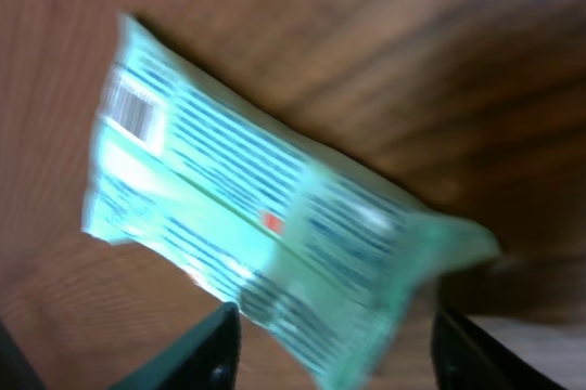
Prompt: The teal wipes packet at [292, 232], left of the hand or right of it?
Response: left

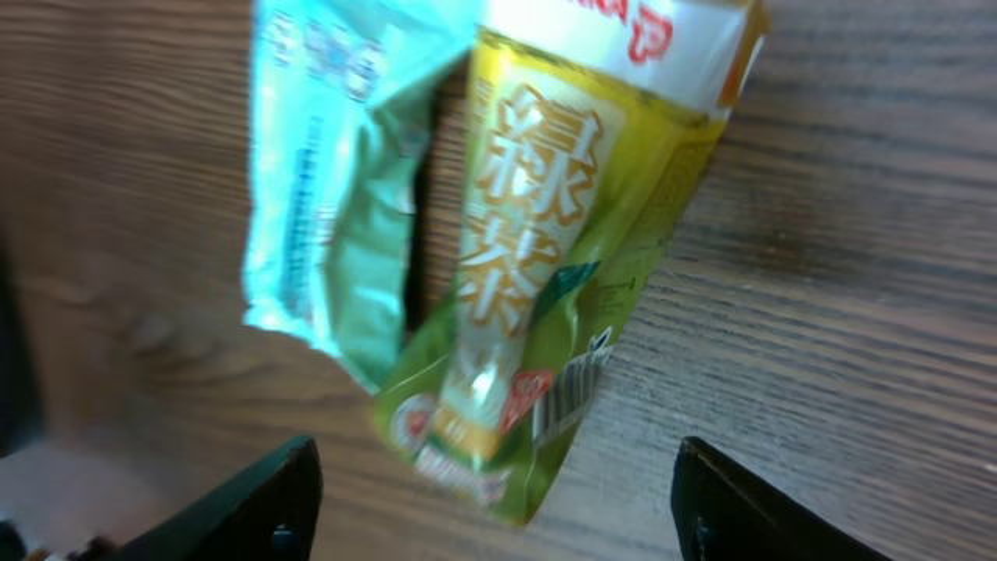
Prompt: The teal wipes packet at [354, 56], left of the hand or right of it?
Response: left

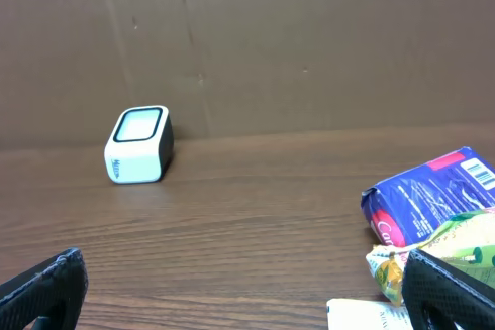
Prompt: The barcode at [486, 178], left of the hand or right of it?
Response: right

